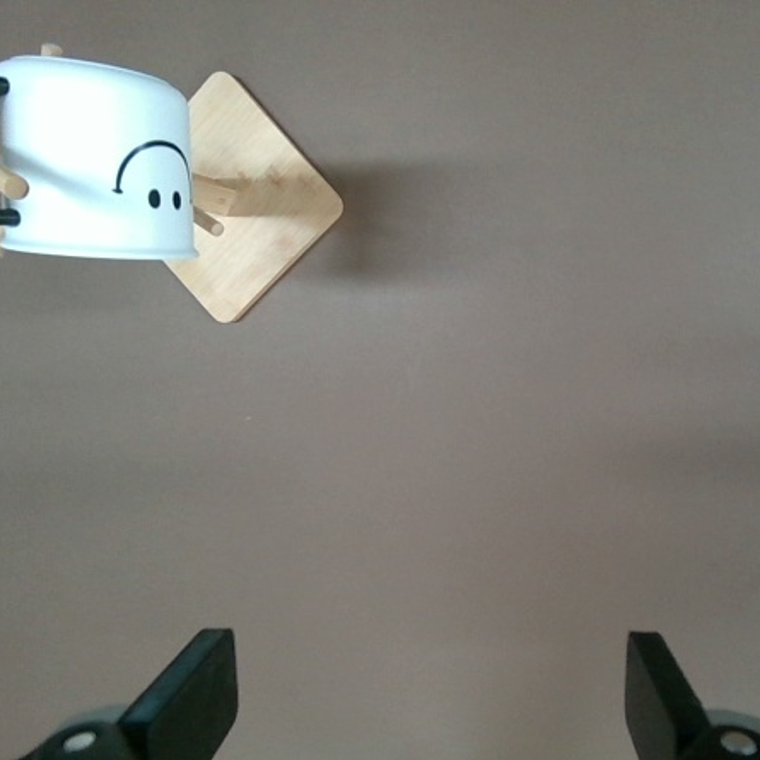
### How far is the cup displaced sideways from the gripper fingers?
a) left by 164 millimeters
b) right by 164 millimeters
a

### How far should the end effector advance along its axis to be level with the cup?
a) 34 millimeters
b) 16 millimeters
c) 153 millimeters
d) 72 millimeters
c

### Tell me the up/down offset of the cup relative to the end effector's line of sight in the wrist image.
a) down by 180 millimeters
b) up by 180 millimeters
b

